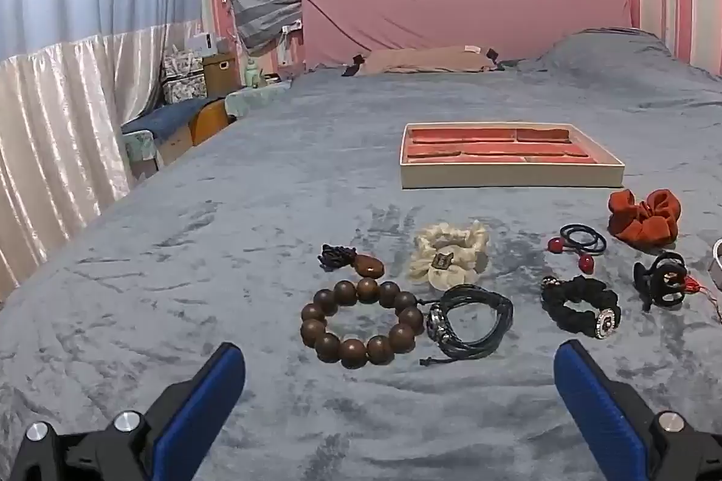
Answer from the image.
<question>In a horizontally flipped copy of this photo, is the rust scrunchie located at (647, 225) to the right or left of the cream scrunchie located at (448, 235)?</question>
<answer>Left.</answer>
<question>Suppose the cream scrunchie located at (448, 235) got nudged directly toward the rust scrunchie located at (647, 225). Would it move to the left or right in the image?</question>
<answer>Right.</answer>
